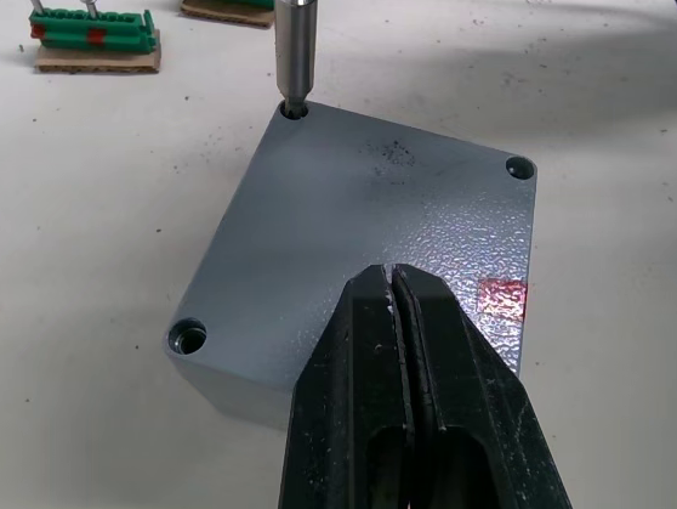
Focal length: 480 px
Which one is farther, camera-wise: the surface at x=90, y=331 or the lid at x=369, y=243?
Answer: The surface at x=90, y=331.
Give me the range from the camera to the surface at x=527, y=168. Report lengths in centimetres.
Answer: 12.5 centimetres.
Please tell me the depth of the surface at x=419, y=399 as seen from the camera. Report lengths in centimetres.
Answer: 6.4 centimetres.
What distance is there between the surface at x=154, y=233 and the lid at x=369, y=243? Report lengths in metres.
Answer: 0.096 metres.
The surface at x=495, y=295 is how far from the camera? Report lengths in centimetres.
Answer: 10.6 centimetres.
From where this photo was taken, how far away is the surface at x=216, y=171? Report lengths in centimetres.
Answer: 18.7 centimetres.
